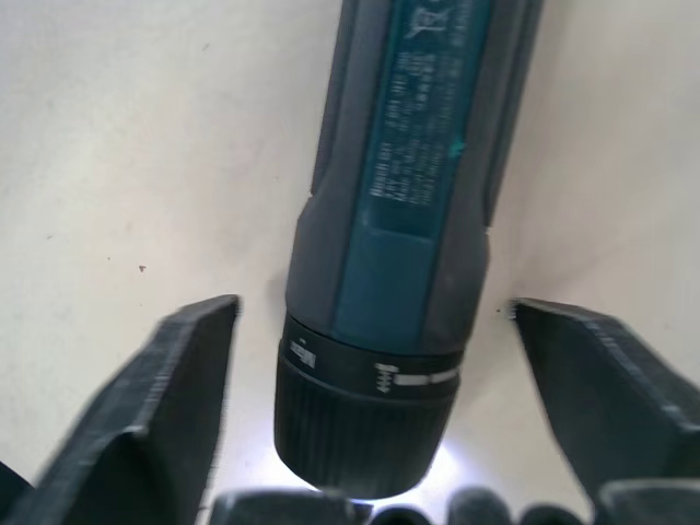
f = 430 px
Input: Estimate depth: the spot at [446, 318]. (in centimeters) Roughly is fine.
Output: 8 cm
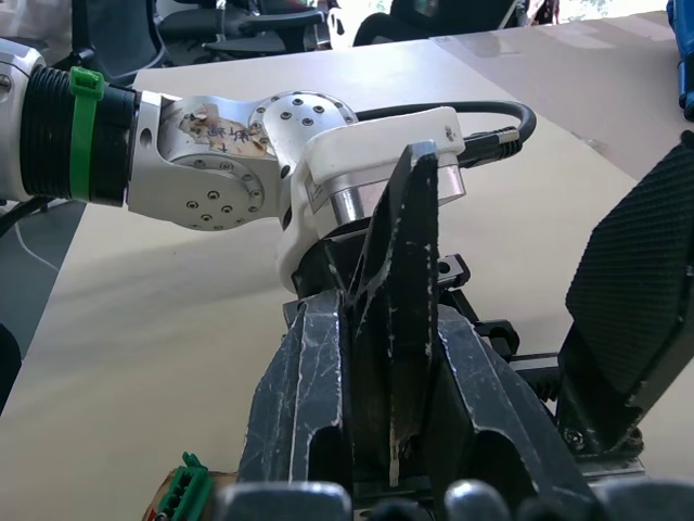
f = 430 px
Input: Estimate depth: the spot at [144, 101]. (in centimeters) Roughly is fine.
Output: 19 cm
